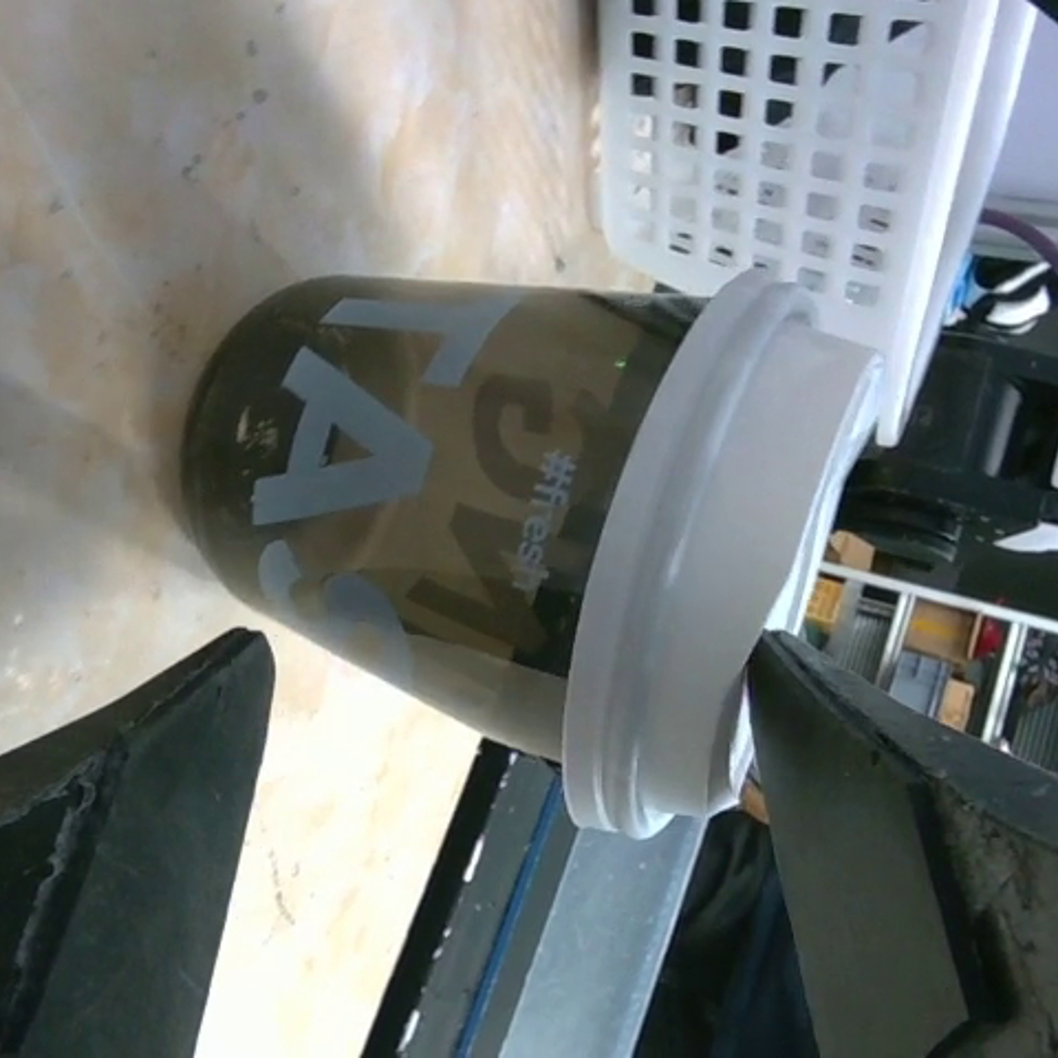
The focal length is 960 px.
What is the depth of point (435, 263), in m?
0.229
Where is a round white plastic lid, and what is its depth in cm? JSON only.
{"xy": [765, 402], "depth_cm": 11.7}
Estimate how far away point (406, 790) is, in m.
0.293
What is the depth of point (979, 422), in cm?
35.1
